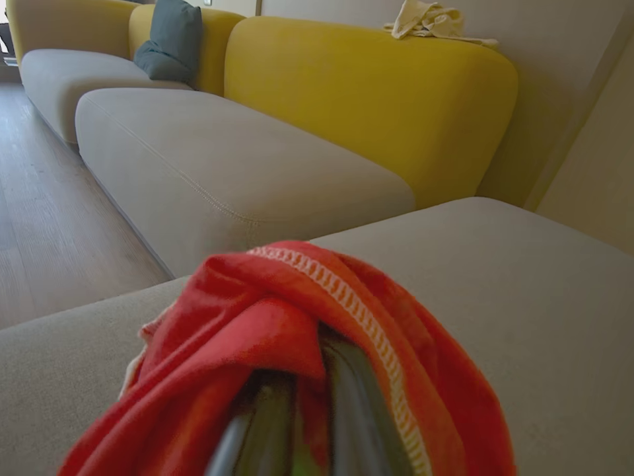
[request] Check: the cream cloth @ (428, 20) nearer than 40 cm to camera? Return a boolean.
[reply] false
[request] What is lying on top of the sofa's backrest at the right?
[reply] A crumpled cream cloth.
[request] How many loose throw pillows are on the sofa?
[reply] There is one throw pillow.
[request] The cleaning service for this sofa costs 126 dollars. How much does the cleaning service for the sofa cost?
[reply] 126 dollars.
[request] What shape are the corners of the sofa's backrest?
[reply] The corners are smoothly rounded.
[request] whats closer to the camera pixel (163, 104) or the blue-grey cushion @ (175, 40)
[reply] pixel (163, 104)
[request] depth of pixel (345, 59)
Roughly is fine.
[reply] 91 cm
